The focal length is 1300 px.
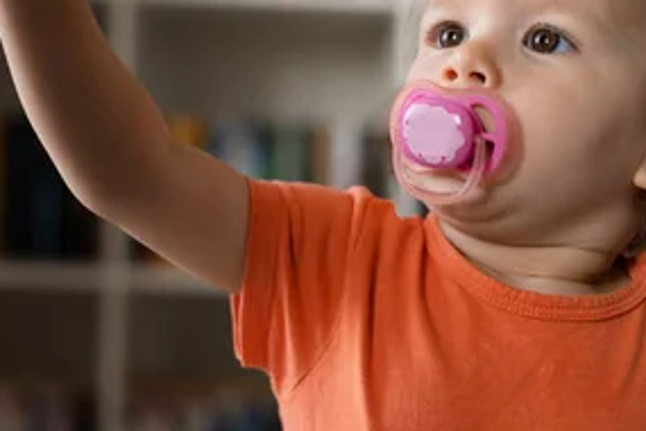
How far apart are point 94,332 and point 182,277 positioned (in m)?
0.56

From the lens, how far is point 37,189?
222 centimetres

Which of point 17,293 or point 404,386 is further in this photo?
point 17,293

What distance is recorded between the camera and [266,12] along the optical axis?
230cm

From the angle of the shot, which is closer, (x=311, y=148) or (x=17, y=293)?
(x=311, y=148)

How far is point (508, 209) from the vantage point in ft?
2.57

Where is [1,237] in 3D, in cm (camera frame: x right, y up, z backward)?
(-55, -4, -223)

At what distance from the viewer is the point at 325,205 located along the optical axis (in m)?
0.83

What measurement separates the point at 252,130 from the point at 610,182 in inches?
58.2

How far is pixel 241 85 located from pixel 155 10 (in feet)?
1.25

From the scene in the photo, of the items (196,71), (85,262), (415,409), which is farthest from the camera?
(196,71)

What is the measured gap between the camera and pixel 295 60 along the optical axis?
105 inches

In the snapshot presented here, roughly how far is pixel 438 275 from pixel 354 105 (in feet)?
6.16

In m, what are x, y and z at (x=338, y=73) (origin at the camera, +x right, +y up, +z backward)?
(0.03, 0.29, -2.67)

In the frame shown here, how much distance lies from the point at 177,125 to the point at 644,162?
150cm

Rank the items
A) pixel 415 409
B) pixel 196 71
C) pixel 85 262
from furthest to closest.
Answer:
pixel 196 71 > pixel 85 262 > pixel 415 409

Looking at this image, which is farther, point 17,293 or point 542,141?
point 17,293

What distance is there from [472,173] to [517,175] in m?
0.04

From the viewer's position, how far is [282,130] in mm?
2260

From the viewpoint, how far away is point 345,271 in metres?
0.81

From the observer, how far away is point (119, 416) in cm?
220

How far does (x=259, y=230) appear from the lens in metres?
0.80

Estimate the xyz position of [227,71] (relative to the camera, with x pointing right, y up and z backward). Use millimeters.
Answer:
(-195, 295, -2653)
